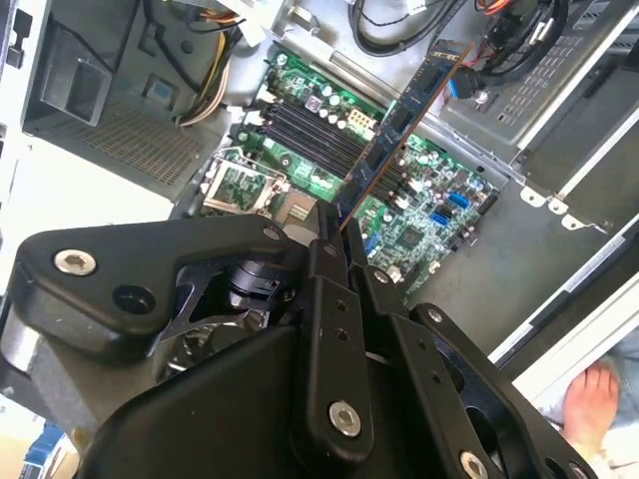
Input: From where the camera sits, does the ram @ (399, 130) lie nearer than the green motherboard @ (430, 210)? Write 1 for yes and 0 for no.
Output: 1
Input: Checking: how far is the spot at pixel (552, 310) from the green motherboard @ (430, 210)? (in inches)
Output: Approximately 6.2 in.
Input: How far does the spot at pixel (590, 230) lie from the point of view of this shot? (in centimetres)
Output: Approximately 26.2 cm.
